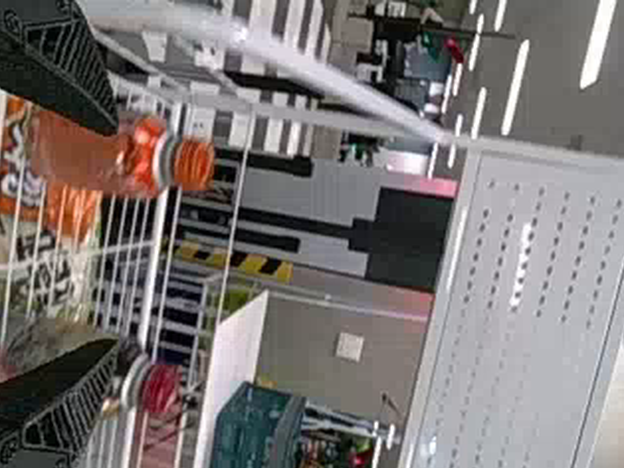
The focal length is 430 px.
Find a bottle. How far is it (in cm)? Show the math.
Position in the image: (131, 163)
Opposite edges: (117, 192), (122, 127)
Apparent span = √((122 - 117)² + (192 - 127)²) = 65 px
Physical span ≈ 4.5 cm
Distance = focal length · physical span / apparent span = 430 · 4.5 / 65 = 29.8 cm
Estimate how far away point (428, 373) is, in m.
0.480
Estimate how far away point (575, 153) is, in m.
0.442
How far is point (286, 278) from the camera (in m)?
2.181
